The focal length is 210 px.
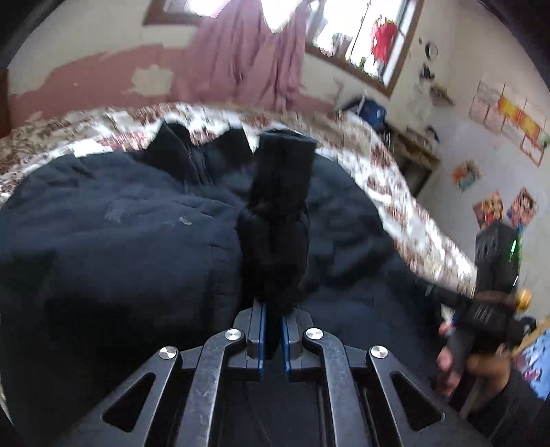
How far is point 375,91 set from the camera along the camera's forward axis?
117.7 cm

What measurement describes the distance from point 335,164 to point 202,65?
901 mm

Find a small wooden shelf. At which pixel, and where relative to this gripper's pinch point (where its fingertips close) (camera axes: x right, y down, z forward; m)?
(416, 162), offset (1.237, -0.695, 1.275)

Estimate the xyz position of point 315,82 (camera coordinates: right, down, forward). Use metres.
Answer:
(0.267, -0.963, 1.017)

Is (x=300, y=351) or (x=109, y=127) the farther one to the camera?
(x=109, y=127)

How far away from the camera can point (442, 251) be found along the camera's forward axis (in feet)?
1.522

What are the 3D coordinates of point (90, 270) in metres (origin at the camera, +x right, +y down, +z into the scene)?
(-0.116, 0.019, 0.098)

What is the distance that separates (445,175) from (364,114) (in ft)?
4.121

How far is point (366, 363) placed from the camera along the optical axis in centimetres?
6.5

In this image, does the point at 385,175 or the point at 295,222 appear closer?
the point at 295,222

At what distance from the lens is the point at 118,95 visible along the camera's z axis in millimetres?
645

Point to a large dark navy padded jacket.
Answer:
[119,240]

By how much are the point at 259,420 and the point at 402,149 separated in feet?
5.478

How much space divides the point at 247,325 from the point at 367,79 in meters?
1.710

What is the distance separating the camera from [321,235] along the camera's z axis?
273mm

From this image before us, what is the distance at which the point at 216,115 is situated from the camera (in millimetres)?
703

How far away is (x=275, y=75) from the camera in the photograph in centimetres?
86.5

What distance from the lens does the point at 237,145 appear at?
37.7cm

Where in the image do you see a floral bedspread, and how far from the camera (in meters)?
(395, 178), 0.875 meters

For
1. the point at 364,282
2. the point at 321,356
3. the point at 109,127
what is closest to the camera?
the point at 321,356

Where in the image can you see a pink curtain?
(251,52)
